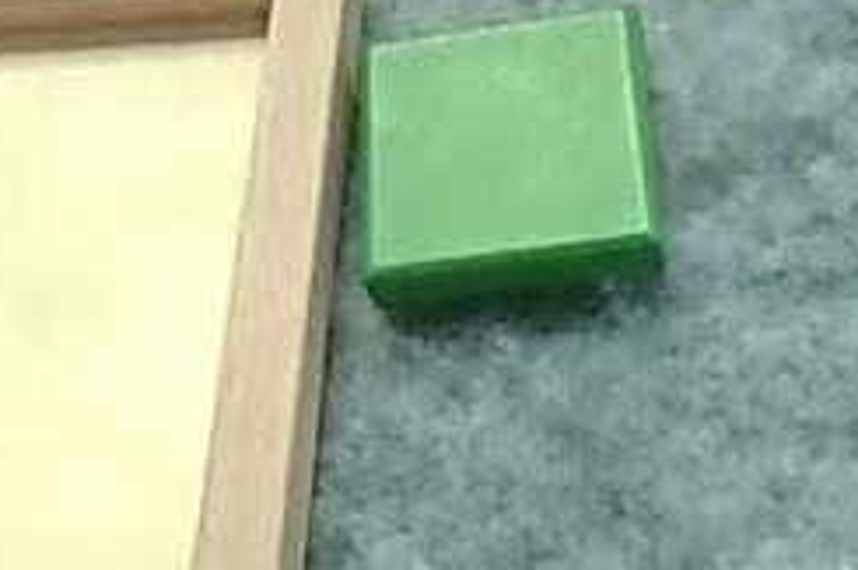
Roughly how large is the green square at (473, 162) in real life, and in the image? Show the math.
True size ≈ 3.4 cm
Edges: (366, 177), (654, 139)
Size in pixels = √((654 - 366)² + (177 - 139)²) = 290 px
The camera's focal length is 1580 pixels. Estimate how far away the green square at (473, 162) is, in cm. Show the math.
Depth = focal length × true size / size in pixels = 1580 × 3.4 / 290 = 18.5 cm
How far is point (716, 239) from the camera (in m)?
0.19
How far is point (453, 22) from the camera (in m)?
0.21
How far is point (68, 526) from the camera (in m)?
0.18
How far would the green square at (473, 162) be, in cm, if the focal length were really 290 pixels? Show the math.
Depth = focal length × true size / size in pixels = 290 × 3.4 / 290 = 3.4 cm
